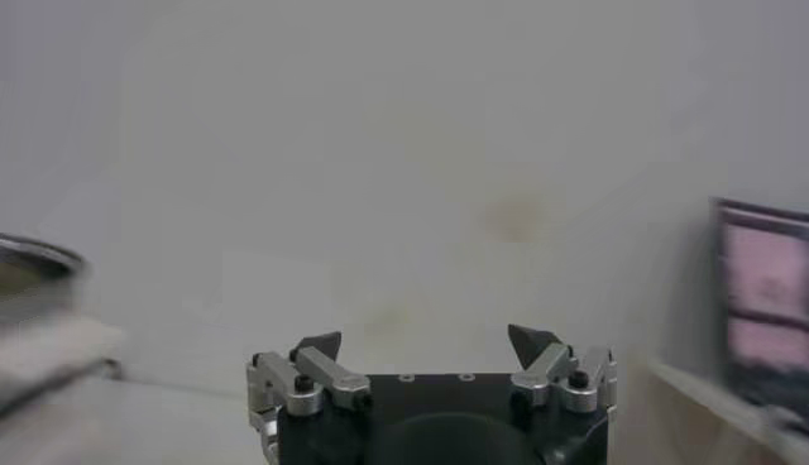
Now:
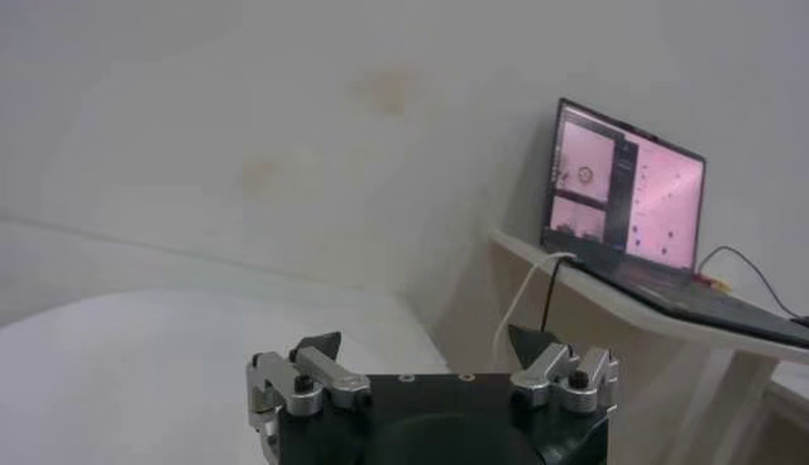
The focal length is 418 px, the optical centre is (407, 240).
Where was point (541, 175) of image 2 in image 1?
[704, 291]
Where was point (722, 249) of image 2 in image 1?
out of view
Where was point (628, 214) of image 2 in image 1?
out of view
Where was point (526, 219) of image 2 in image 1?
[693, 343]
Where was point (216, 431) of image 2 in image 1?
out of view
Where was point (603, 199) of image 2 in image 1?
[801, 315]
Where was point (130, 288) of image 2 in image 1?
out of view
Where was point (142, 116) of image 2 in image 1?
[275, 282]
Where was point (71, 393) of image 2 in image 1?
out of view
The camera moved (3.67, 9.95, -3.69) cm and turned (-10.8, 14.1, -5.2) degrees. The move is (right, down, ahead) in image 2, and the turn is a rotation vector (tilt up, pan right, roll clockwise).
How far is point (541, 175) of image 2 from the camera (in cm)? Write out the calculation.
Match in image 1: (704, 291)
Lens distortion: small
Without the rotation = (704, 291) rotated by (10.8, -14.1, 5.2) degrees = (566, 229)
Parallax in y = 229 − 175 = 54 px
Pixels from centre = 229 − 240 = -11 px
Depth = (focal length × move down − pixels from centre × move ahead) / parallax = (418 × 9.95 − (-11) × (-3.69)) / 54 = (4159.1 − 40.59) / 54 = 4118.51 / 54 = 76.3 cm
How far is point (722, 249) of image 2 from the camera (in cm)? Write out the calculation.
Match in image 1: out of view, so can't triangulate
Depth ≈ 93.6 cm
